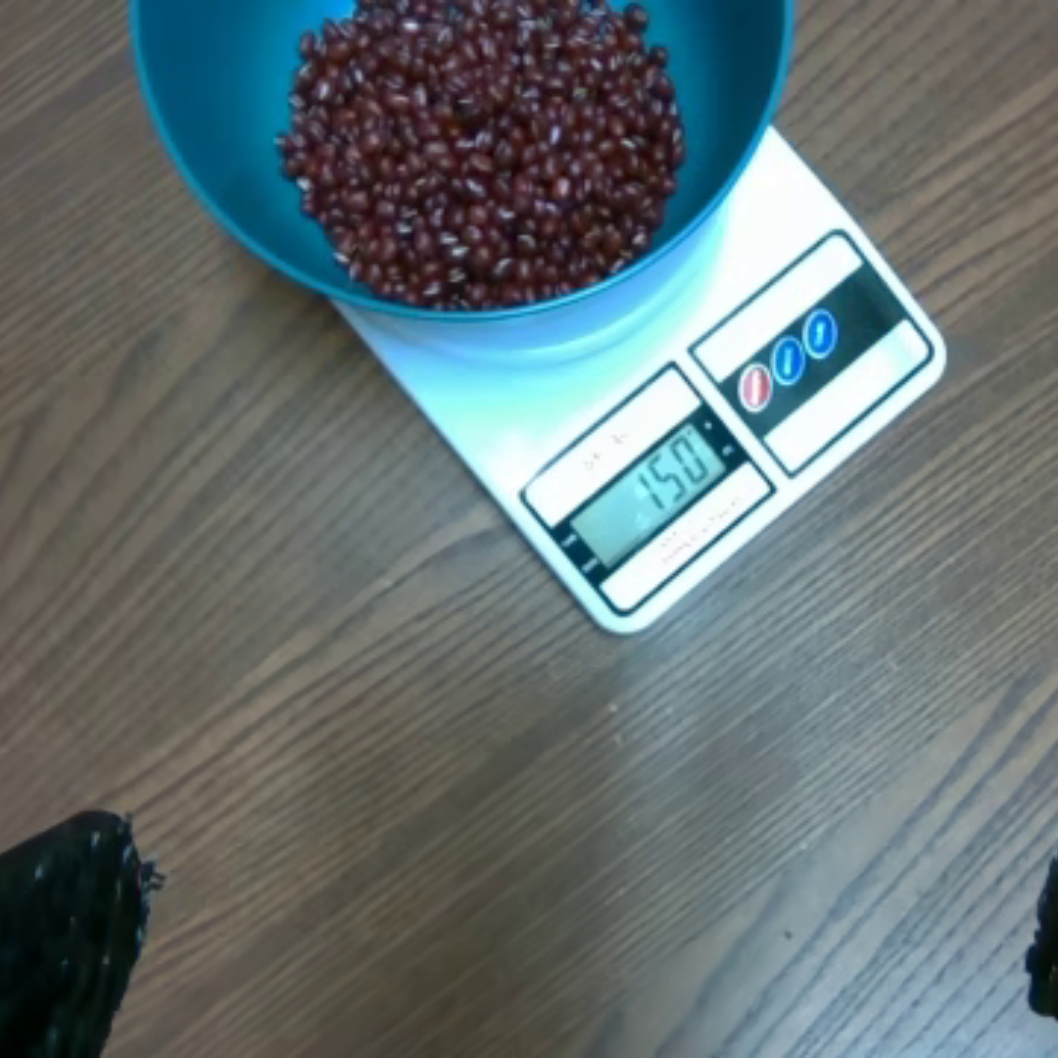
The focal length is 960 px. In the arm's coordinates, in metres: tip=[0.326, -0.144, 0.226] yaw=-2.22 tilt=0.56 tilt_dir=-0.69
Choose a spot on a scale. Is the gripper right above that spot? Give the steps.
Scale: pixel (692, 442)
Spot straight below the gripper: (589, 702)
Gap right in the picture ≈ 0.033 m
Gap up in the picture ≈ 0.086 m
Picture right, in the arm's axes = (cos(yaw), sin(yaw)) = (cos(-2.22), sin(-2.22)) = (-0.605, -0.797)
Picture up, in the arm's axes = (-sin(yaw), cos(yaw)) = (0.797, -0.605)
Move = gap right × picture right + gap up × picture up = 0.033 × (-0.605, -0.797) + 0.086 × (0.797, -0.605) = (0.049, -0.078) m
Goal = tip + move = (0.326, -0.144) + (0.049, -0.078) = (0.375, -0.222) m
Length of the move = √(0.049² + (-0.078)²) = 0.092 m
Lined up (within 0.02 m)? 0.092 ≥ 0.02, so no
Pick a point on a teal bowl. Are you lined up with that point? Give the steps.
Teal bowl: pixel (210, 119)
Spot straight below the gripper: (589, 702)
Gap right in the picture ≈ -0.105 m
Gap up in the picture ≈ 0.159 m
Picture right, in the arm's axes = (cos(yaw), sin(yaw)) = (cos(-2.22), sin(-2.22)) = (-0.605, -0.797)
Picture up, in the arm's axes = (-sin(yaw), cos(yaw)) = (0.797, -0.605)
Move = gap right × picture right + gap up × picture up = -0.105 × (-0.605, -0.797) + 0.159 × (0.797, -0.605) = (0.190, -0.013) m
Goal = tip + move = (0.326, -0.144) + (0.190, -0.013) = (0.516, -0.157) m
Length of the move = √(0.190² + (-0.013)²) = 0.190 m
Lined up (within 0.02 m)? 0.190 ≥ 0.02, so no
